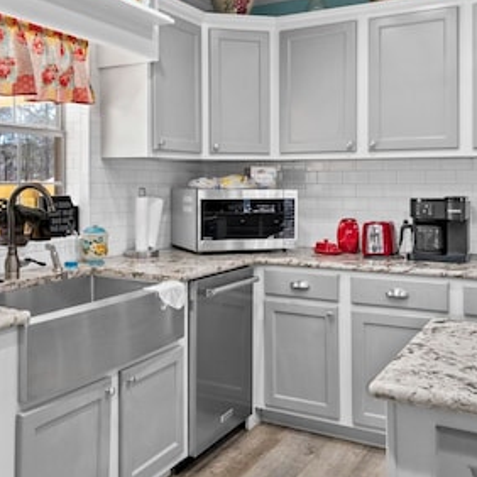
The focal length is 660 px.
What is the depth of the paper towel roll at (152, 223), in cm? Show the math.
Endpoints: (155, 196), (152, 250)
Physical span ≈ 29.9 cm
Span in the image = √((155 − 152)² + (250 − 196)²) = 54 px
Depth = focal length × physical span ÷ span in the image = 660 × 29.9 ÷ 54 = 365.4 cm
